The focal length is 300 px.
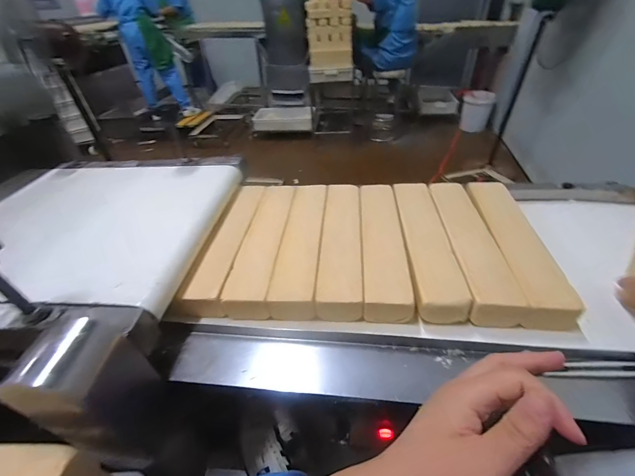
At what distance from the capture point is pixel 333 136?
9.180 feet

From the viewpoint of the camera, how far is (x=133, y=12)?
2.055 m

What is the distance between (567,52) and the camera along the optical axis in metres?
1.443

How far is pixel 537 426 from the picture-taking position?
0.156 metres

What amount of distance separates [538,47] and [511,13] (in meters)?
0.661

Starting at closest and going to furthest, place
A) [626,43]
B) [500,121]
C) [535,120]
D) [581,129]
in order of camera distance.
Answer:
[626,43], [581,129], [535,120], [500,121]

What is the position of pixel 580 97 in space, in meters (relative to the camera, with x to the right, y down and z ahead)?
(1.314, -0.702, 1.516)

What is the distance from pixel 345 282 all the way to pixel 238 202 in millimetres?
325

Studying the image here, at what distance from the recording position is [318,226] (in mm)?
600

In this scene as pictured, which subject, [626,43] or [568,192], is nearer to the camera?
[568,192]

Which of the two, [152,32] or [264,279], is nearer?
[264,279]

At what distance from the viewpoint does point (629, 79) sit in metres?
1.241

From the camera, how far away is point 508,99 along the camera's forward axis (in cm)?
189.0

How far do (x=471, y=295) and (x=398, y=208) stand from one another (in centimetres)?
24.3

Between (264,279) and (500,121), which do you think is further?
(500,121)

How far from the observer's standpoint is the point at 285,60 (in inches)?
94.11

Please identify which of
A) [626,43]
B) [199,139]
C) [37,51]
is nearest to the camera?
[37,51]

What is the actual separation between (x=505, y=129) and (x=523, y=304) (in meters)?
2.050

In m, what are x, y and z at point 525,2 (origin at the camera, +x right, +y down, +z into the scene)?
(1.252, -1.421, 1.828)

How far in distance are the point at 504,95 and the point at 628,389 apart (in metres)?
2.016

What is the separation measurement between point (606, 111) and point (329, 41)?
153.8cm

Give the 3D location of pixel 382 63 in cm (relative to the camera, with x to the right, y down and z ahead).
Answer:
(46.0, -123.5, 214.4)

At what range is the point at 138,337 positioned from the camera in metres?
0.392
